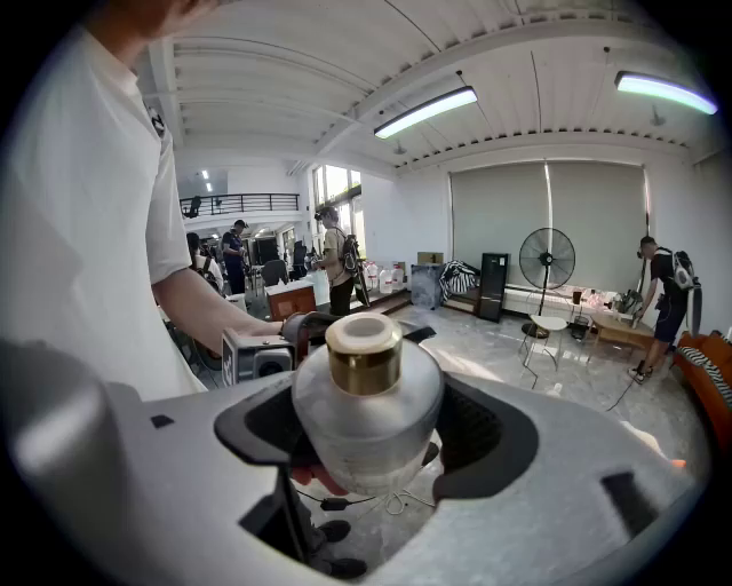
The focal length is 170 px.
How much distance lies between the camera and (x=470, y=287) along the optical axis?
8.973ft

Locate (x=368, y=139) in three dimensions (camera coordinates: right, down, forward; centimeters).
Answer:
(2.3, -245.6, 228.8)

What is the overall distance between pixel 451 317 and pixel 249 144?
4.103 metres

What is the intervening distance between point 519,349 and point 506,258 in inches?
50.59

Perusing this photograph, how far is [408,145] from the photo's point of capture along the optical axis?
2525 millimetres

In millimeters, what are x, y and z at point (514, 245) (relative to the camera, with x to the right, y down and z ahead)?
(2523, -762, 2398)

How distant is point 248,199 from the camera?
255.30 inches

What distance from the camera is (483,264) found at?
2391 mm

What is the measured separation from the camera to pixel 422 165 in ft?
9.982

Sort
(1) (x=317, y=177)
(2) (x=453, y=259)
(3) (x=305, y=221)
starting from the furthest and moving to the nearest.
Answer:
(3) (x=305, y=221) > (1) (x=317, y=177) > (2) (x=453, y=259)

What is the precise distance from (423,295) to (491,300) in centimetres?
122.7

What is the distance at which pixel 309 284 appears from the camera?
2.401 metres

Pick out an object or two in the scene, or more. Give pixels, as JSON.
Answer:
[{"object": "container", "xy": [366, 413]}]

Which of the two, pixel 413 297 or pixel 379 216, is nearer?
pixel 413 297

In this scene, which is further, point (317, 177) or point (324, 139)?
point (317, 177)

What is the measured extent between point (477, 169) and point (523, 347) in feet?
10.026

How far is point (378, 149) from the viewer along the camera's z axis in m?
2.656

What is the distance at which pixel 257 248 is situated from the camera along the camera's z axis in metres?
2.910
